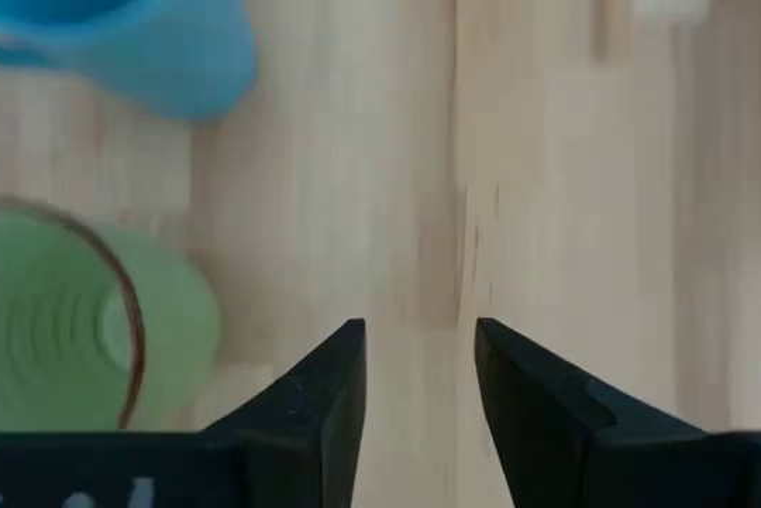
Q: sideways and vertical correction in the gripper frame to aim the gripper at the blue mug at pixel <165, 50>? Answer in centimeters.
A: Left: 9 centimeters, up: 7 centimeters.
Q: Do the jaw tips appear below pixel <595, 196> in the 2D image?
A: Yes.
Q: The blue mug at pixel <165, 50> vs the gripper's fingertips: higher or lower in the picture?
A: Higher.
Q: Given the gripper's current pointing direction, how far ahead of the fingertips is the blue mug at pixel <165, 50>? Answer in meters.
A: Approx. 0.09 meters.
